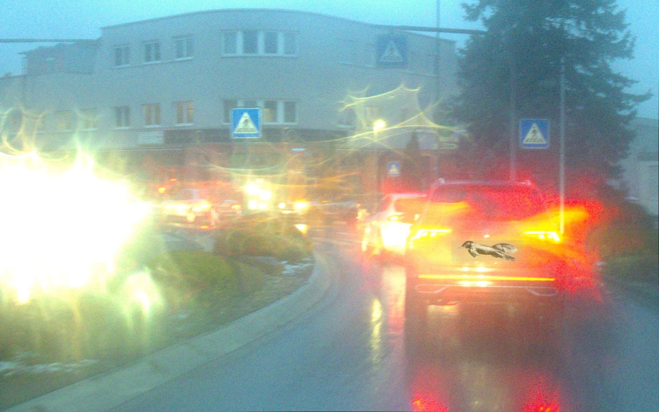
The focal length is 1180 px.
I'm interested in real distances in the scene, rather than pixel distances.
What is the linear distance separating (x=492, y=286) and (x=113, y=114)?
192 feet

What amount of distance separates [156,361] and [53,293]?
2.03 meters

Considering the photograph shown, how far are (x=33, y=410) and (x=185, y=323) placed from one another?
3.36 meters

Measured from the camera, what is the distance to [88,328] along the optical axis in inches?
367

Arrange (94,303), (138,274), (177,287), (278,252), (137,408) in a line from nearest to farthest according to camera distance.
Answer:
1. (137,408)
2. (94,303)
3. (138,274)
4. (177,287)
5. (278,252)

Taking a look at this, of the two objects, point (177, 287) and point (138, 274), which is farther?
point (177, 287)

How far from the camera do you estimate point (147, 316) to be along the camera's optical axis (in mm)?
10483

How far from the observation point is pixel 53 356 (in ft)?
30.0

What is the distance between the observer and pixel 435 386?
1248 centimetres

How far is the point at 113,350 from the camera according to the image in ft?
30.8

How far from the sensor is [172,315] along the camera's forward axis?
10627 millimetres

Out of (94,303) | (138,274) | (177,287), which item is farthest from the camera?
(177,287)

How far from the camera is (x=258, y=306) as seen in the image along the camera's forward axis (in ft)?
45.7

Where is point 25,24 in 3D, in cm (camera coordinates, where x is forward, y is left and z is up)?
(3457, 887, 518)

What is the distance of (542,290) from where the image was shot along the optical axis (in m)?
12.3

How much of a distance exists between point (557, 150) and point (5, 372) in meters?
24.3

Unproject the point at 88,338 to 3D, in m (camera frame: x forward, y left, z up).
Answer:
(9.23, 1.88, -1.07)

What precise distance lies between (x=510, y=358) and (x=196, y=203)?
77.8ft

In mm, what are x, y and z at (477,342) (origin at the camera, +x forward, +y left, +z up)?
(12330, -1581, -1460)

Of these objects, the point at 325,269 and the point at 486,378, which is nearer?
the point at 486,378

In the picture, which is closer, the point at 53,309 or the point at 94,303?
the point at 53,309

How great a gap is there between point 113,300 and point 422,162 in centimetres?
5834

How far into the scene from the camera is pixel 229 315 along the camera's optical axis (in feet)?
39.0
